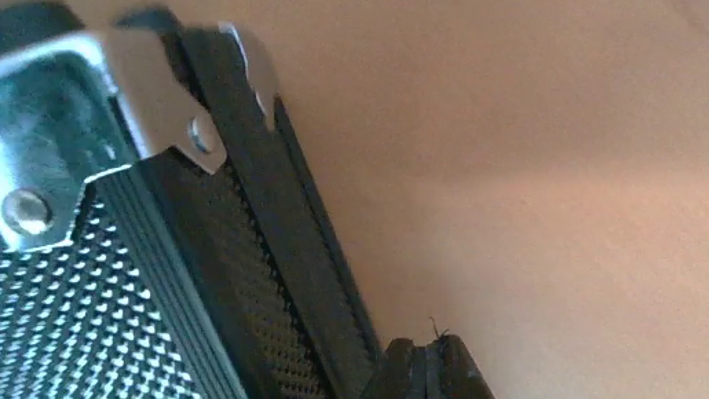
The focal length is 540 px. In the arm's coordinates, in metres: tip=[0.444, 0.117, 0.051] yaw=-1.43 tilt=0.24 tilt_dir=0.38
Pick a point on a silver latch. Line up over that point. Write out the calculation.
Silver latch: at (80, 105)
Going straight down, the gripper lands at: (432, 276)
Gap right in the image ≈ -0.044 m
Gap up in the image ≈ 0.048 m
Image right, in the arm's axes = (cos(yaw), sin(yaw)) = (cos(-1.43), sin(-1.43)) = (0.140, -0.990)
Image up, in the arm's axes = (-sin(yaw), cos(yaw)) = (0.990, 0.140)
Move = gap right * image right + gap up * image up = -0.044 * (0.140, -0.990) + 0.048 * (0.990, 0.140) = (0.041, 0.050) m
Target = tip + move = (0.444, 0.117) + (0.041, 0.050) = (0.485, 0.167) m
Distance to move = sqrt(0.041^2 + 0.050^2) = 0.065 m
Already lined up (within 0.02 m)? 0.065 >= 0.02, so no
